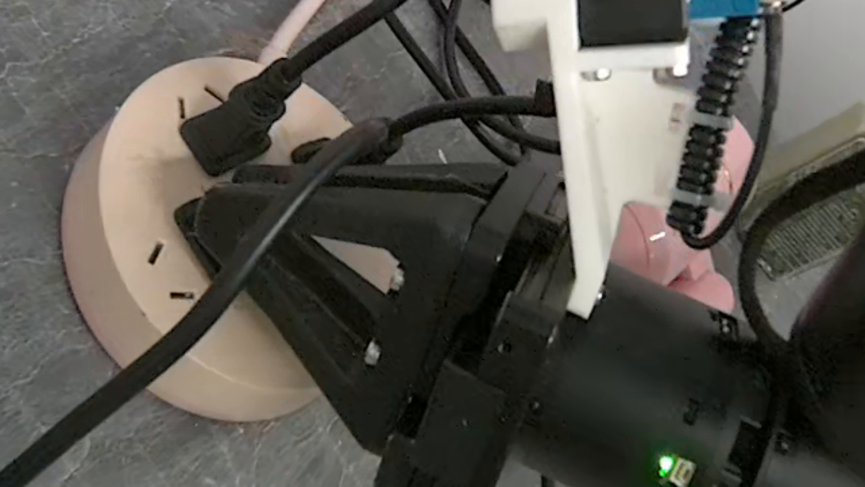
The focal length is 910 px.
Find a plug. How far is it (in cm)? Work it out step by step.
Location: (227, 135)
Edges: (194, 156), (293, 92)
Apparent span = √((293 − 194)² + (156 − 92)²) = 118 px
Physical span ≈ 3.7 cm
Distance from the camera = focal length × physical span ÷ apparent span = 910 × 3.7 ÷ 118 = 28.5 cm
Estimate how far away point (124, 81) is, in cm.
30.7
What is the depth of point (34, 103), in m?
0.283
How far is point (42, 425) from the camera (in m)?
0.246
